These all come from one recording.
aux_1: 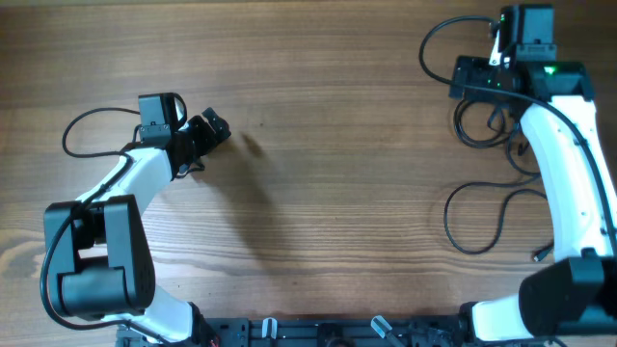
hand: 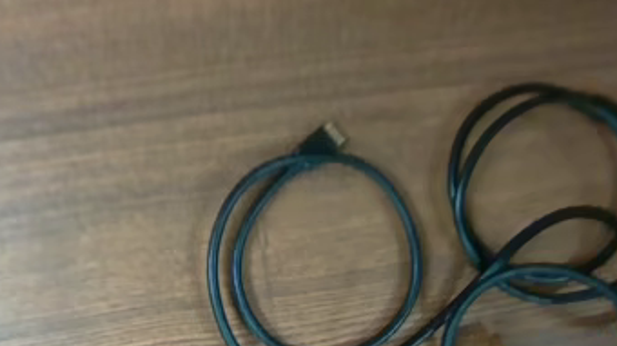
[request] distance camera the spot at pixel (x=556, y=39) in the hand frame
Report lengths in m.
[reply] 0.359 metres
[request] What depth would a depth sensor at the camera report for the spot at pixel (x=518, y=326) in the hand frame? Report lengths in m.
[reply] 0.323 metres
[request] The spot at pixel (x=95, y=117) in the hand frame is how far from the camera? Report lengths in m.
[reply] 0.303 metres
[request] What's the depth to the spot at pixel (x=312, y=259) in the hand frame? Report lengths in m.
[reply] 0.310 metres
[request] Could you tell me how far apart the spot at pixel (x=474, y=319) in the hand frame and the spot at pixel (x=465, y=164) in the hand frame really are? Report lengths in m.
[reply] 0.083 metres
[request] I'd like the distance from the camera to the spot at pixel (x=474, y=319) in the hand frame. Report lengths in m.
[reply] 0.320 metres
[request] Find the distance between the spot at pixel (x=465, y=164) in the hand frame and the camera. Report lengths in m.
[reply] 0.320 metres
